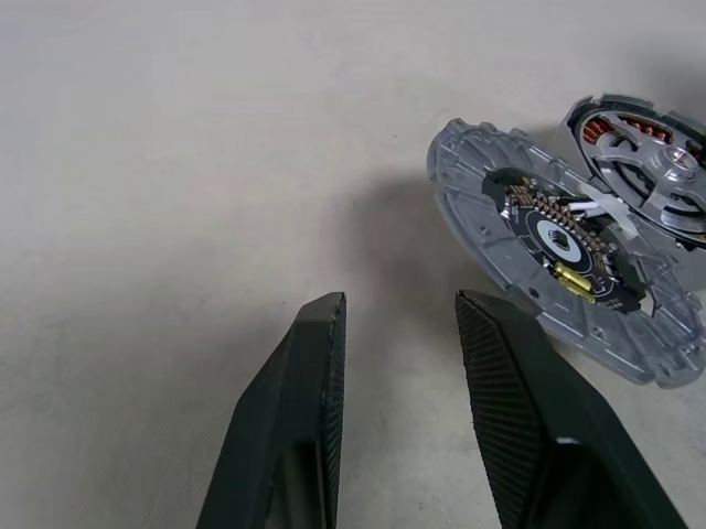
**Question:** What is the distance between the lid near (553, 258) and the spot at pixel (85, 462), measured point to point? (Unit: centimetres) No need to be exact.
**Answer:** 14 centimetres

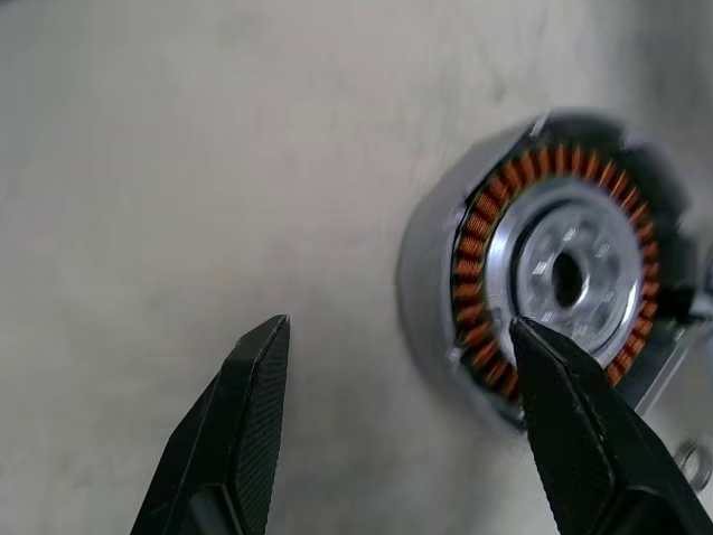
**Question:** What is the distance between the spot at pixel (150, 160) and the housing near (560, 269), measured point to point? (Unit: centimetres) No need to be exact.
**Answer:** 11 centimetres

